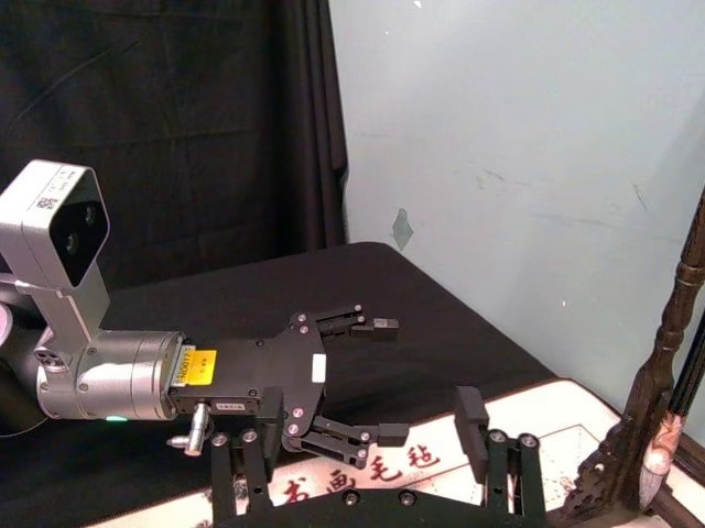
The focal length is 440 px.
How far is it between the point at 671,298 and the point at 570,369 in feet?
0.783

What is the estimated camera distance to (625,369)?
384mm

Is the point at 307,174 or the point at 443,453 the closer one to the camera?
the point at 443,453

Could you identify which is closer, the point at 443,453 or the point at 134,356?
the point at 134,356

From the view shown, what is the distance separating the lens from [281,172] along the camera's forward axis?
0.910 meters

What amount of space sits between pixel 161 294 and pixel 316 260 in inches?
9.85

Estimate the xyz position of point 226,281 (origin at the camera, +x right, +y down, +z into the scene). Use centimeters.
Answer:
(-19.5, 2.7, 68.7)

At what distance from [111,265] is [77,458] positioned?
49.9 centimetres

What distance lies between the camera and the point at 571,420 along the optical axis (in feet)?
1.275

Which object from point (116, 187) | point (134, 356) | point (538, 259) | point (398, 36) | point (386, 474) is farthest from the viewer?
point (116, 187)

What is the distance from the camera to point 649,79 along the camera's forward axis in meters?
0.316

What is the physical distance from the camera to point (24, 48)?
0.645 meters

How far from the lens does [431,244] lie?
65.0 cm

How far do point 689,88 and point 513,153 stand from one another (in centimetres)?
17.2

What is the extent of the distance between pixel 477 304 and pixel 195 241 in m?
0.574

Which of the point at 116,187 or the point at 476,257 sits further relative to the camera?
the point at 116,187

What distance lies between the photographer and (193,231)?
862 millimetres

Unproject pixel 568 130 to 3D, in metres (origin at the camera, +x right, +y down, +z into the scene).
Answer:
(0.198, -0.121, 0.389)

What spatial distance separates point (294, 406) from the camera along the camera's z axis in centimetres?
26.0

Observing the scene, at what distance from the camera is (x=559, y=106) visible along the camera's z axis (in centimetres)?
39.2

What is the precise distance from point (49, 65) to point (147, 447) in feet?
2.021

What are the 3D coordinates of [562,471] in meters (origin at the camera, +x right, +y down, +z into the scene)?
(0.171, 0.167, 0.346)

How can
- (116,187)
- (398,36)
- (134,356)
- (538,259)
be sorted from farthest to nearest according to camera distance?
(116,187), (398,36), (538,259), (134,356)
